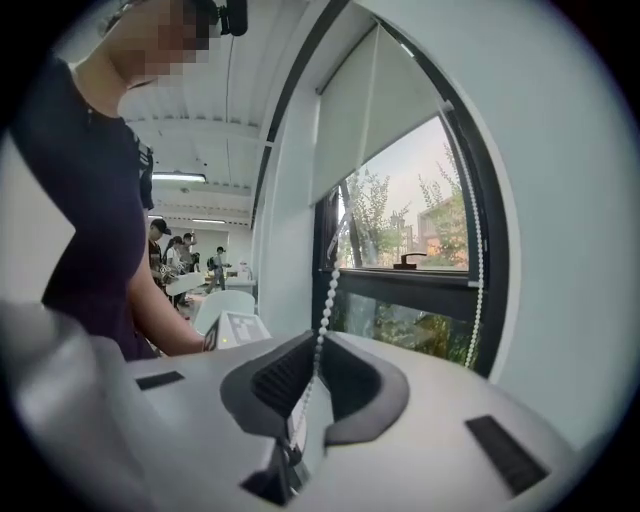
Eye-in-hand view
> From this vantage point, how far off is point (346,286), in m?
0.626 m
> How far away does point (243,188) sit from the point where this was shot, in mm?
3059 mm
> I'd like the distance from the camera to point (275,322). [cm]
75.4 cm
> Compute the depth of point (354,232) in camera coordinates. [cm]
87.1 cm
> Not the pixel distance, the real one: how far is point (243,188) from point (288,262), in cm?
323.9 cm
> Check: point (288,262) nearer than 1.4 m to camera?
yes
